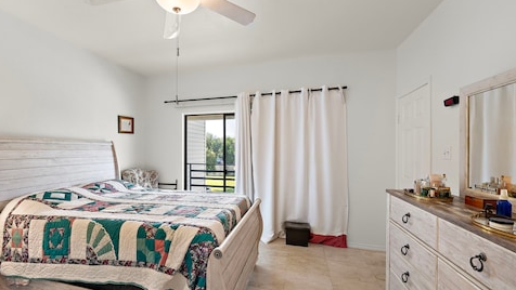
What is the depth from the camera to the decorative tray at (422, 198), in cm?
159.4
